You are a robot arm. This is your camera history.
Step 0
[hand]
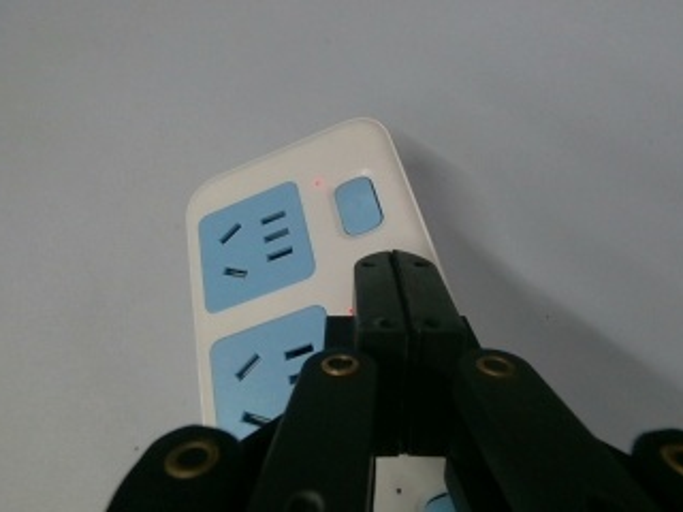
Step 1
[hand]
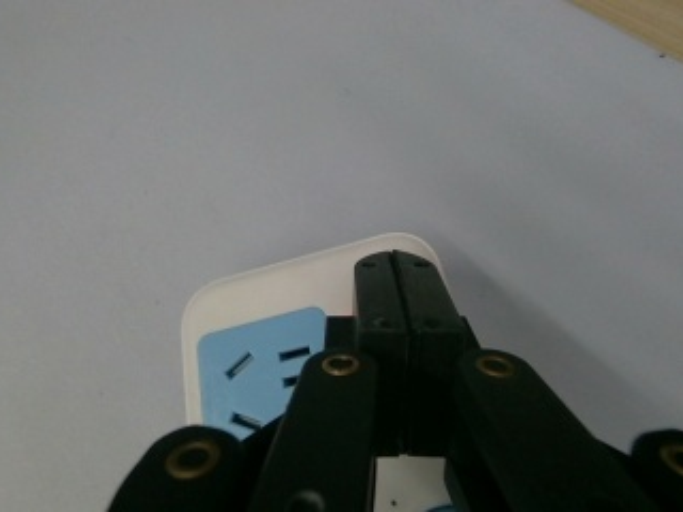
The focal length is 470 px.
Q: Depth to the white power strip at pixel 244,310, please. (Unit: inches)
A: About 4.7in
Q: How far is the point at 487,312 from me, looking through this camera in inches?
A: About 5.4in
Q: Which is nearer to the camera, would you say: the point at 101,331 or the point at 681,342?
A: The point at 681,342
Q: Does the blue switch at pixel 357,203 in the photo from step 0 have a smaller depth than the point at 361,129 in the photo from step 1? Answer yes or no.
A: Yes
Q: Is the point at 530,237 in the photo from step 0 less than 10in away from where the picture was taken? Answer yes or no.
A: Yes
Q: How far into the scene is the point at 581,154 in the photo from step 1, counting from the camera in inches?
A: About 5.9in
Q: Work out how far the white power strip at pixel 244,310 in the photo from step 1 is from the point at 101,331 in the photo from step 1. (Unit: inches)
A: About 2.8in
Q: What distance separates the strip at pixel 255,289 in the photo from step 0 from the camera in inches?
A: About 5.1in
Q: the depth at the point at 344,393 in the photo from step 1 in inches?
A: About 2.6in
